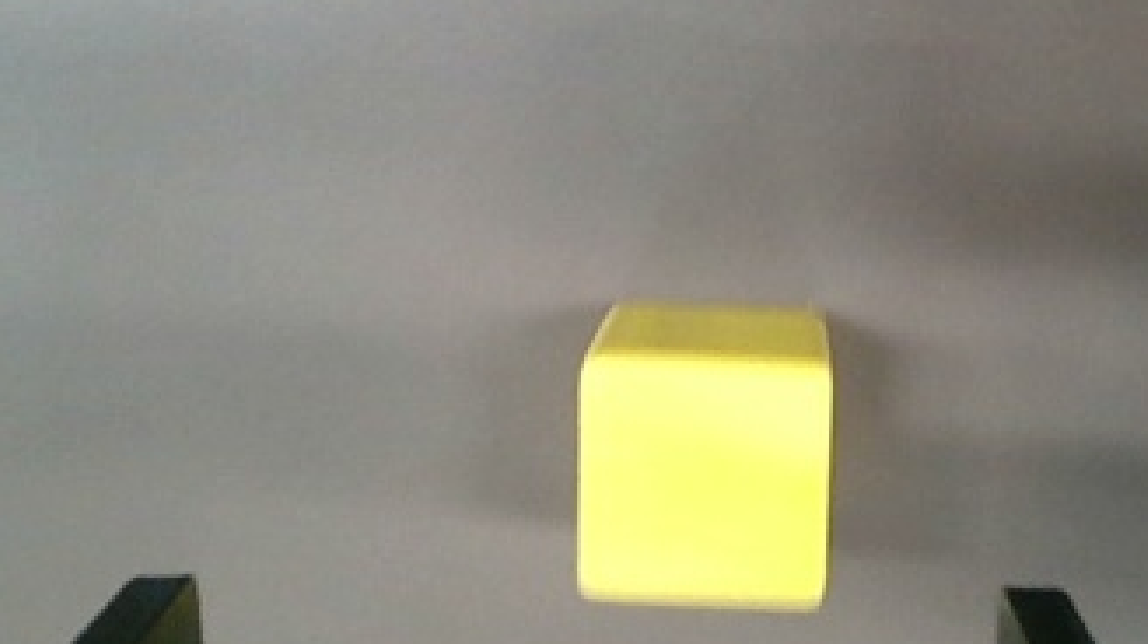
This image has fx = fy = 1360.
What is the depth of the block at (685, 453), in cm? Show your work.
True size ≈ 4.9 cm
Edge pixels: (578, 450), (826, 459)
Size in the image = √((826 - 578)² + (459 - 450)²) = 248 px
Distance from the camera = focal length × true size / size in the image = 1360 × 4.9 / 248 = 26.9 cm
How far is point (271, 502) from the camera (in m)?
0.326
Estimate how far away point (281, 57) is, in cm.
31.5
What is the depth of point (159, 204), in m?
0.320
